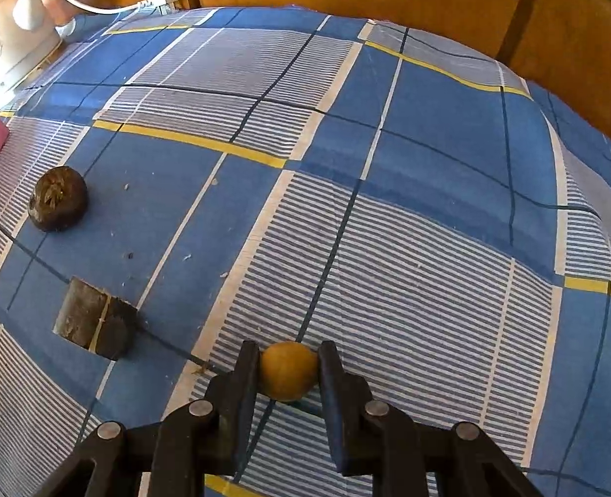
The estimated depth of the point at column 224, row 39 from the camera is 22 centimeters.
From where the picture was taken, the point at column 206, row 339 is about 12 centimeters away.
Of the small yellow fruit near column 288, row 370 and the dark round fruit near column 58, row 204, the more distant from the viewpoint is the dark round fruit.
